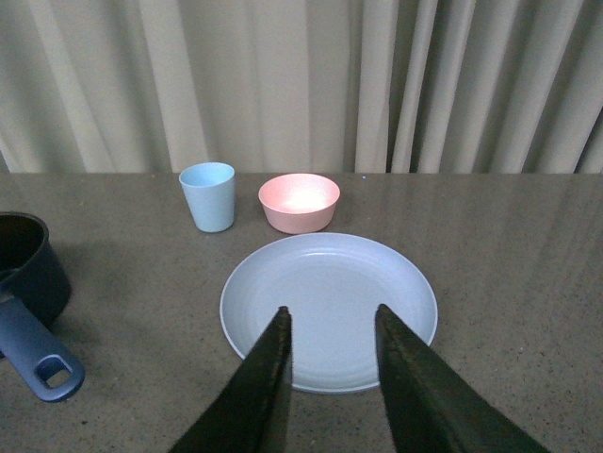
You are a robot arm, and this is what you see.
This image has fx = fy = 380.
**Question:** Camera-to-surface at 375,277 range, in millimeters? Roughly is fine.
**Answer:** 442 millimeters

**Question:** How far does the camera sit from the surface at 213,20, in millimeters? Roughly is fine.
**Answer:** 580 millimeters

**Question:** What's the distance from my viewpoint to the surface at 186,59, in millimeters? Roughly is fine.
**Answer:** 586 millimeters

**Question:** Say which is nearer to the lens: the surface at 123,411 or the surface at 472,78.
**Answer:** the surface at 123,411

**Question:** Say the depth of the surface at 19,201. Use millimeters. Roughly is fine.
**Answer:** 631 millimeters

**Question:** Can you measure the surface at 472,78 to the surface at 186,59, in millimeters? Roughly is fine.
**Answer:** 462 millimeters

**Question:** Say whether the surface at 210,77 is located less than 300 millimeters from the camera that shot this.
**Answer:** nope

